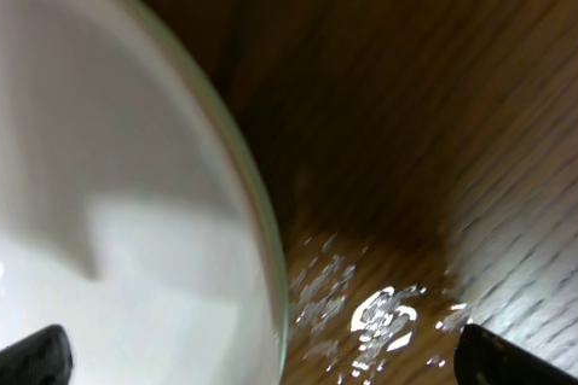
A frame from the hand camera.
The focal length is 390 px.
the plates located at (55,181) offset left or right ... Left by 6.3 cm
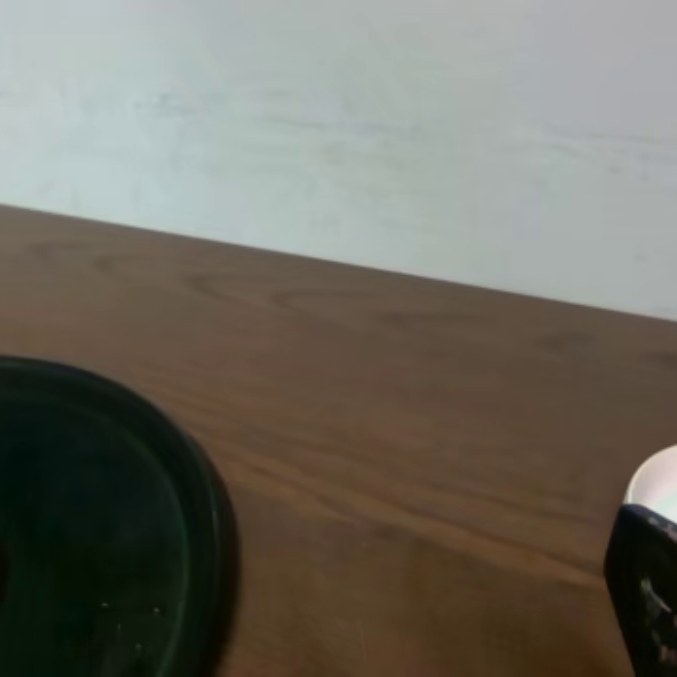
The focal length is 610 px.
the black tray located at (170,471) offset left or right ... Left by 7.2 cm
